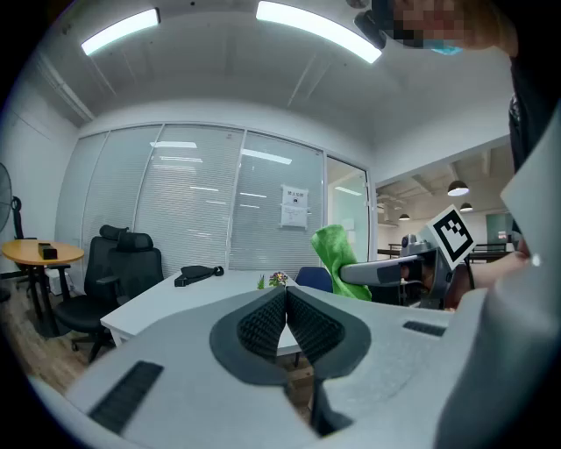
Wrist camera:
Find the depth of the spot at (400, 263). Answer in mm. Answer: 122 mm
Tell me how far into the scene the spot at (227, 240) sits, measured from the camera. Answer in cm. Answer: 126.2 cm
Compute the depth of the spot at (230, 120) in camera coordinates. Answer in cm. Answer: 136.0 cm
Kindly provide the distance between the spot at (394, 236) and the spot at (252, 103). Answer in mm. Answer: 4652 mm
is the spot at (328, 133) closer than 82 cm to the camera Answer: nope
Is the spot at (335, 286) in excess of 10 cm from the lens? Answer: yep
